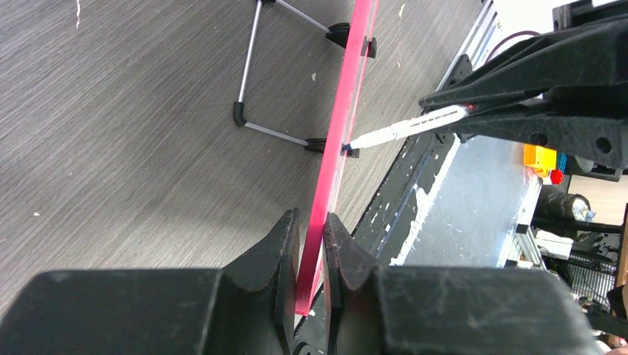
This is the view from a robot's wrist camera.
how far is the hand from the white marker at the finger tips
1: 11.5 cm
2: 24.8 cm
1
